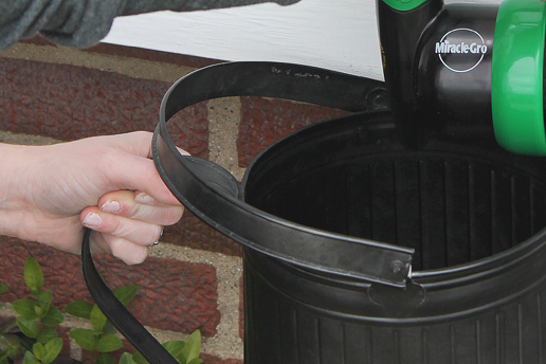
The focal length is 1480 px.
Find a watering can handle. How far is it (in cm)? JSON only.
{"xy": [228, 193], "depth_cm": 81.9}
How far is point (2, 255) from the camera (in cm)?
125.6
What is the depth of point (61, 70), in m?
1.144
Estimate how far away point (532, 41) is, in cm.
85.0
